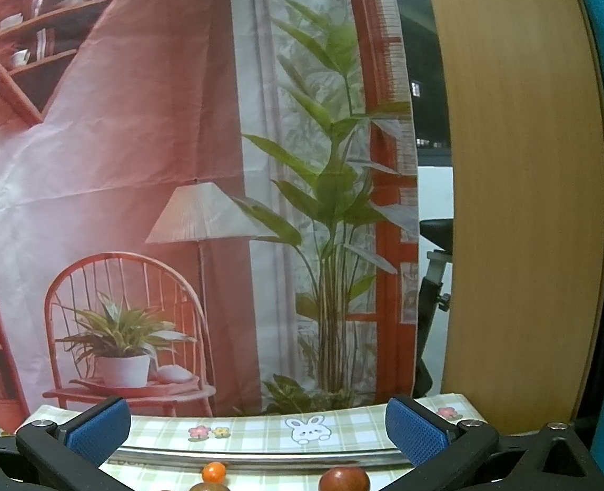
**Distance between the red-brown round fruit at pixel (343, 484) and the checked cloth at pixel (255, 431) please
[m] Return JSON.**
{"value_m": 0.26}

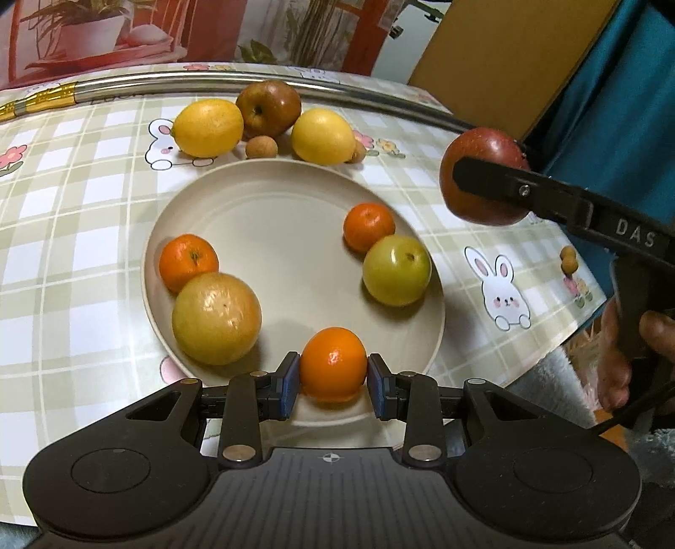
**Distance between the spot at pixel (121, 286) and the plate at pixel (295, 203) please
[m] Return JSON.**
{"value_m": 0.15}

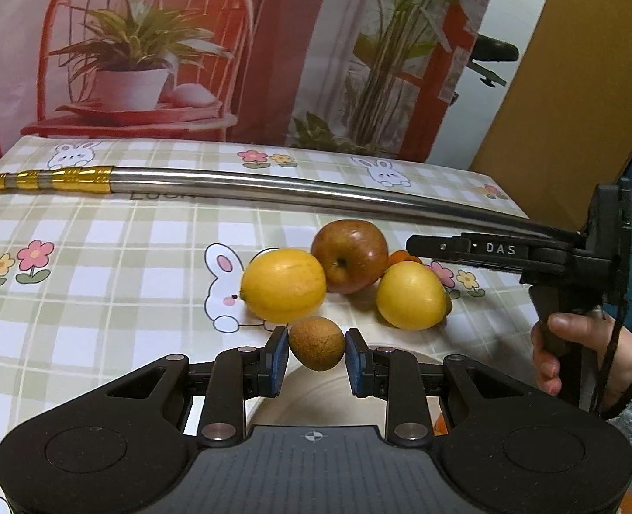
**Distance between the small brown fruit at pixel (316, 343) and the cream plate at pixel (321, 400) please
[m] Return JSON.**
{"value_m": 0.09}

